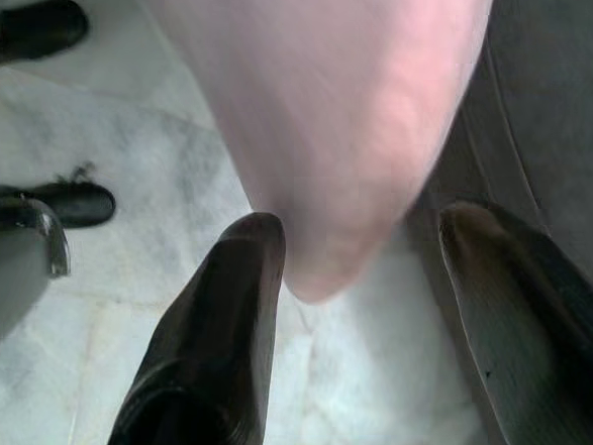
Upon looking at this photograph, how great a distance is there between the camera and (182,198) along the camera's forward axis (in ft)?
2.147

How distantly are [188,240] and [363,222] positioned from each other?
0.600 meters

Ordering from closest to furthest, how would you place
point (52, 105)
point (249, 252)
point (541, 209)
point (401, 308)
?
point (249, 252) → point (541, 209) → point (52, 105) → point (401, 308)

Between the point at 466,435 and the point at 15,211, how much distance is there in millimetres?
980

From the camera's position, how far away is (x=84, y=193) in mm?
602

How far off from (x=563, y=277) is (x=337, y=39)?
5.8cm

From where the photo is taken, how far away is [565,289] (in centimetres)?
6.2

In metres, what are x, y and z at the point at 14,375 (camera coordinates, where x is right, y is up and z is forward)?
(-0.433, -0.236, 0.623)

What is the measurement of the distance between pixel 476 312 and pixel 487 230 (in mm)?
16

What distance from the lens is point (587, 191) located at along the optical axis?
0.372m

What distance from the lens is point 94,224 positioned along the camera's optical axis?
24.17 inches

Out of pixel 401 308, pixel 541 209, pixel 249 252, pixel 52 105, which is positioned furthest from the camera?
pixel 401 308

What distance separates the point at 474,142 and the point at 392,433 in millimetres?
696

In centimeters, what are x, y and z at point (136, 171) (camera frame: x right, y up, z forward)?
(-24.9, 8.2, 63.3)

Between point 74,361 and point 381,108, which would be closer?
point 381,108

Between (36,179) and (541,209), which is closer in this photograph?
(541,209)

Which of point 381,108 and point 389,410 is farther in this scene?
point 389,410

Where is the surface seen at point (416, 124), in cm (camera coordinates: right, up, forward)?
(2.5, 2.1, 8.5)

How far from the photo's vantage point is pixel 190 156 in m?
0.653

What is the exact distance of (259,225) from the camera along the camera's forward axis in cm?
8.1

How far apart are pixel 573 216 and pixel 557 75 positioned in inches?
5.25

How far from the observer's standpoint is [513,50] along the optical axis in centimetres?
34.4

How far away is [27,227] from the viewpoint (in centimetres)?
27.7
